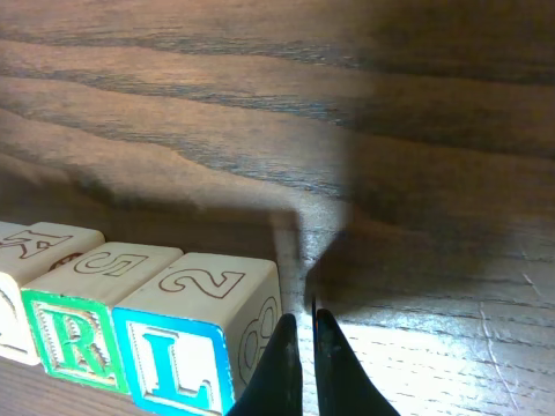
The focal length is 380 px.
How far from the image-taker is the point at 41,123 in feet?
0.39

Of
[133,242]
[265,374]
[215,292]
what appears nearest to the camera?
[265,374]

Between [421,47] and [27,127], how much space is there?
0.12 metres

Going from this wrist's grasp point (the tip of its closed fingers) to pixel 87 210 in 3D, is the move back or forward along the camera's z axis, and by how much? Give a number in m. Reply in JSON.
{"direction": "forward", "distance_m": 0.030}

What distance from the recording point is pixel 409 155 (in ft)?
0.27

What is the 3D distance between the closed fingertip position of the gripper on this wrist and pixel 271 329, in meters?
0.007

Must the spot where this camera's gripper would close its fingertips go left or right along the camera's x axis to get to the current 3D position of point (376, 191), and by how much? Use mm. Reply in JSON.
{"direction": "right", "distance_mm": 19}

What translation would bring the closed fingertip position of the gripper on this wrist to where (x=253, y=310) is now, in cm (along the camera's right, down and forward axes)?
(-1.0, -1.1, -0.7)

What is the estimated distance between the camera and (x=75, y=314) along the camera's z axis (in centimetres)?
9.1

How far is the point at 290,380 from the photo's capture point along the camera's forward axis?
6.4 cm

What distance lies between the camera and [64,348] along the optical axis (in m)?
0.10

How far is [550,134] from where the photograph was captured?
71 mm

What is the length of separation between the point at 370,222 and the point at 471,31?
0.04 m

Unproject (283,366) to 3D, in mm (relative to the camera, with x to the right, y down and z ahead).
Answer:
(1, 29, 67)

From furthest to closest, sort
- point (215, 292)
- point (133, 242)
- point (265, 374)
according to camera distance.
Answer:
1. point (133, 242)
2. point (215, 292)
3. point (265, 374)

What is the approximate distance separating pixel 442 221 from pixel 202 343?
0.06 meters

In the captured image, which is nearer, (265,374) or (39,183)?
(265,374)

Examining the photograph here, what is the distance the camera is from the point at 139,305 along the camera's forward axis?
84 millimetres

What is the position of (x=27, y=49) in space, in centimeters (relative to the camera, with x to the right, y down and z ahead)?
(-7.3, -4.7, 11.3)

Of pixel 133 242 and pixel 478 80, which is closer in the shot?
pixel 478 80

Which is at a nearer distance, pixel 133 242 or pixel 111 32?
pixel 111 32

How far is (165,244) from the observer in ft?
0.38

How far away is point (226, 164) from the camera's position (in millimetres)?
100

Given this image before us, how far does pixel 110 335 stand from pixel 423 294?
0.247 feet

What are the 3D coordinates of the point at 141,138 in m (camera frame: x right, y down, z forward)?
(-0.038, -0.020, 0.108)

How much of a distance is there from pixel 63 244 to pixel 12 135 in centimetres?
4.3

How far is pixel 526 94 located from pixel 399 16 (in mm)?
29
